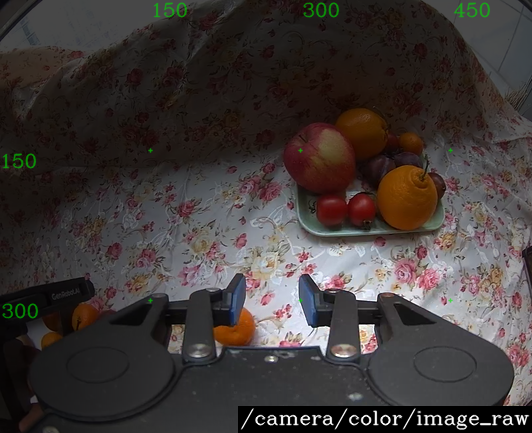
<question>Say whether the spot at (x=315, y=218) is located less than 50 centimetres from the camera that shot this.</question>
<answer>Yes</answer>
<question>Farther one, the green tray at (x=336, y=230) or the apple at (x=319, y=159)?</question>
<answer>The green tray</answer>
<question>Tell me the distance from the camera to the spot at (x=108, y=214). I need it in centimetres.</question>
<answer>29 centimetres</answer>
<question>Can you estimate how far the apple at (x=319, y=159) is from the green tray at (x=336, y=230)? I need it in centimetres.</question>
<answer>8 centimetres</answer>
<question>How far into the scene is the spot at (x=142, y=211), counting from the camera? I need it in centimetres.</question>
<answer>29 centimetres</answer>
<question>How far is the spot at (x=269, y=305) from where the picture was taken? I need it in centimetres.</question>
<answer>23 centimetres</answer>
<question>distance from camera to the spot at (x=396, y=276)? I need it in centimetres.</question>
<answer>23 centimetres</answer>
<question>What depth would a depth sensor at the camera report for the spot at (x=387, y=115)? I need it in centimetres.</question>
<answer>29 centimetres</answer>
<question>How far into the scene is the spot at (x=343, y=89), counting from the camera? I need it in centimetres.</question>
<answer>26 centimetres</answer>
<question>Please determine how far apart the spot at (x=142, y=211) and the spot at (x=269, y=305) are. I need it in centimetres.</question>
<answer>20 centimetres</answer>
